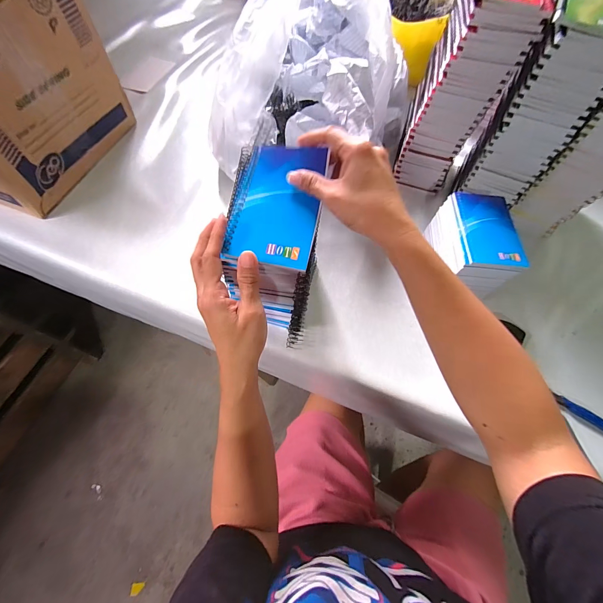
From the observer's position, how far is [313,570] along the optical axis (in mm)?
264

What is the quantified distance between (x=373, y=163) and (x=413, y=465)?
72.4cm

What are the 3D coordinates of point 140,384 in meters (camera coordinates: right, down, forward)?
(-0.580, 0.299, 1.104)

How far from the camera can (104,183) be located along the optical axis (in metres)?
0.54

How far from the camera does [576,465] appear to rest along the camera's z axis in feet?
0.70

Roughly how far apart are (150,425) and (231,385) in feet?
3.23

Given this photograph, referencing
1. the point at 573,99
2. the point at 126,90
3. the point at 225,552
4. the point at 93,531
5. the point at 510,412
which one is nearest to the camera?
the point at 510,412

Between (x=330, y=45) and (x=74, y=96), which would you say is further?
(x=330, y=45)

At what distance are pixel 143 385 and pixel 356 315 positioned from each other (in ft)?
3.14

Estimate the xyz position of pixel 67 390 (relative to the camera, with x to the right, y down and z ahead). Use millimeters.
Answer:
(-812, 310, 1065)

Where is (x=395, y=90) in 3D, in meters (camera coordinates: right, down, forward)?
(0.178, -0.400, 0.583)

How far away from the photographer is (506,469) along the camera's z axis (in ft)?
0.78

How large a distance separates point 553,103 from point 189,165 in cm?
56.4

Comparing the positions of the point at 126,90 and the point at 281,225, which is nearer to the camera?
the point at 281,225

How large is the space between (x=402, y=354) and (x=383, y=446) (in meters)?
0.81

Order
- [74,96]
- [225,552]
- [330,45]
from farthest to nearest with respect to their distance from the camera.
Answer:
[330,45] > [74,96] > [225,552]

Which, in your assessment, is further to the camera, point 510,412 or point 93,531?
point 93,531

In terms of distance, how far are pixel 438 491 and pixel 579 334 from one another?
35.0 cm

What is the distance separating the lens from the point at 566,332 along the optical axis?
0.47m

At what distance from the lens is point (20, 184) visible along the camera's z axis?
0.46m

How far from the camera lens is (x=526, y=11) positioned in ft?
1.16

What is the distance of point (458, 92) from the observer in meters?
0.44

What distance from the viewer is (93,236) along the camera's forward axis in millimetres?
487
